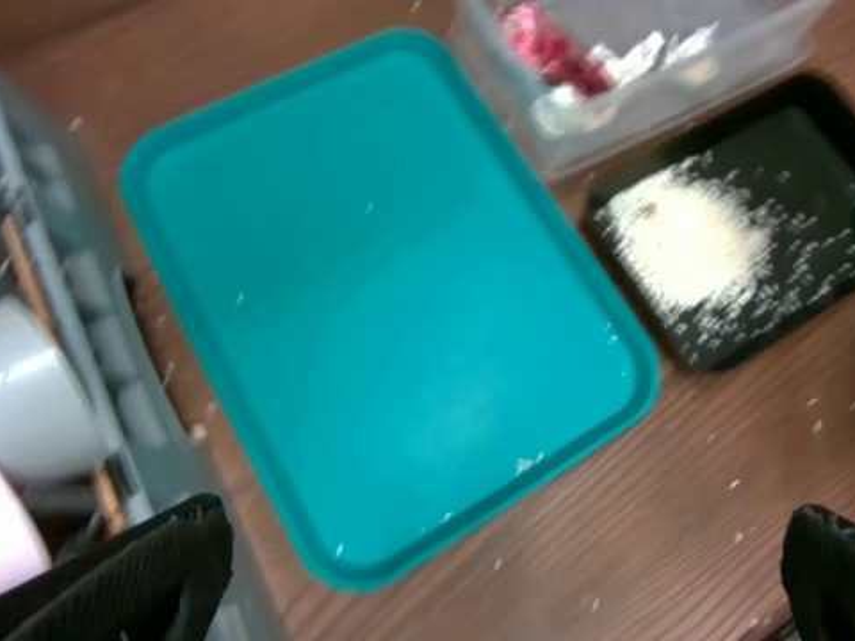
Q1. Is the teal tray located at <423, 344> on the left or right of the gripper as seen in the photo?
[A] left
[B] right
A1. A

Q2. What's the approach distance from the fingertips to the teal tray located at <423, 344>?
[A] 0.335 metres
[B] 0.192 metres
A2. A

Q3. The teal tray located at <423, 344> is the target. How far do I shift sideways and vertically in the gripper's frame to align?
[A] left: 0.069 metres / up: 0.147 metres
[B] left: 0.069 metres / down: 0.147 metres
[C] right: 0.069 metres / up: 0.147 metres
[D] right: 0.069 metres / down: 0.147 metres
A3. B

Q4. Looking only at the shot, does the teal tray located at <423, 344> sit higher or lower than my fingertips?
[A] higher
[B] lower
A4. A

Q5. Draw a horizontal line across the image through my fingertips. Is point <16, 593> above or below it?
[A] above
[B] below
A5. B

